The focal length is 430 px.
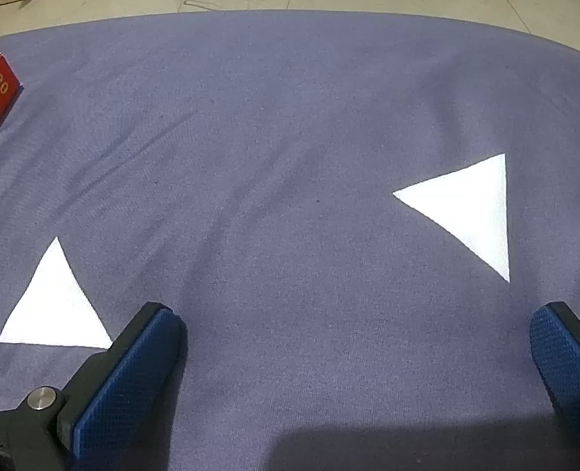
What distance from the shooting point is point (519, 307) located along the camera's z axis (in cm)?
11.7

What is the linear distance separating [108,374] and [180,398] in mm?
29

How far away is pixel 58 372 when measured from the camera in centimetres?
11.2

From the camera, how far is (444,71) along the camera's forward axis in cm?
18.4

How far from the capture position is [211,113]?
0.174 metres

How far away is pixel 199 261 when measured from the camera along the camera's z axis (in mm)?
133

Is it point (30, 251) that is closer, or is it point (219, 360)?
point (219, 360)

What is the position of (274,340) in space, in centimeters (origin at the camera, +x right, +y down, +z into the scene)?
(-0.5, 2.9, 11.7)

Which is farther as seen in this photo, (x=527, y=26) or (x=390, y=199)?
(x=527, y=26)

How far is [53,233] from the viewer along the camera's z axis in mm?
142

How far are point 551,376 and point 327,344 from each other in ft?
0.204

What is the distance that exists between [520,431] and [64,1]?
184.2cm

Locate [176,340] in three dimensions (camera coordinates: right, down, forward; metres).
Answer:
(-0.032, 0.029, 0.115)

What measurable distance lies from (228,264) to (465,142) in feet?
0.340

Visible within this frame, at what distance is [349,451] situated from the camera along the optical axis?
0.321 ft

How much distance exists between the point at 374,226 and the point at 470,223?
0.034m

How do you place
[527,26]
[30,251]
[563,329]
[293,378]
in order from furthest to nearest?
[527,26] > [30,251] > [293,378] > [563,329]

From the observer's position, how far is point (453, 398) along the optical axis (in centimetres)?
10.3

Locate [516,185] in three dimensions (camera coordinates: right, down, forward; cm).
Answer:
(8.5, -1.7, 14.4)

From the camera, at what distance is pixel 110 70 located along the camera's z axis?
0.198 m

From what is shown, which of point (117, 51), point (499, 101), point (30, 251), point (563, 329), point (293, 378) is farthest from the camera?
point (117, 51)

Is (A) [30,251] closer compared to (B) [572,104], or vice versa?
(A) [30,251]

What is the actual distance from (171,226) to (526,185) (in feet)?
0.427
